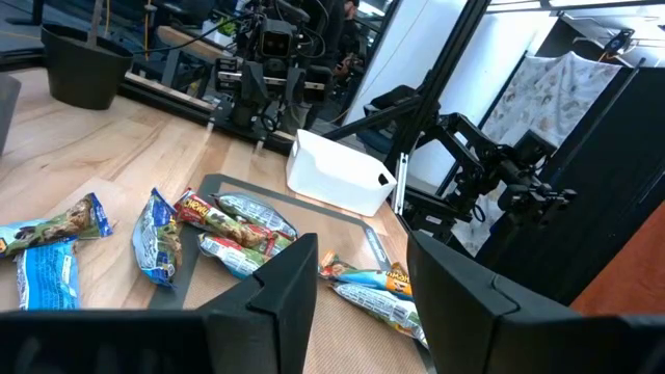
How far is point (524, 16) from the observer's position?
10.557 ft

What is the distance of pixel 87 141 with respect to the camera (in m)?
0.454

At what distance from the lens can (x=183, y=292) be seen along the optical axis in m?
0.302

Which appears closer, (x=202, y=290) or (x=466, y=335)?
(x=466, y=335)

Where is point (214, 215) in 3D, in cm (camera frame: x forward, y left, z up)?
(36.8, 13.2, -2.7)

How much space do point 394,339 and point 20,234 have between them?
1.145 feet

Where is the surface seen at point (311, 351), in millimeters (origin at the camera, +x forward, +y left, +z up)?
(305, 22, -147)

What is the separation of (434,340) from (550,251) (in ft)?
6.689

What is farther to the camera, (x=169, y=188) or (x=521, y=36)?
(x=521, y=36)

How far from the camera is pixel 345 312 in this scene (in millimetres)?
373

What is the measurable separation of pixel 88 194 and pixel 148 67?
2.554 meters

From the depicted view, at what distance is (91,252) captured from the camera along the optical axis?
0.970 ft

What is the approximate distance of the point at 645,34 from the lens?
8.936 feet

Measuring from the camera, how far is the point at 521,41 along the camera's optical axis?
10.720 ft

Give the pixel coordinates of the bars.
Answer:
(224, 231)

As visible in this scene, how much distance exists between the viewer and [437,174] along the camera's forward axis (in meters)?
3.687

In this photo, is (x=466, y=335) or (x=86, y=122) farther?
(x=86, y=122)

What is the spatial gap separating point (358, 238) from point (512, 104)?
2329 mm
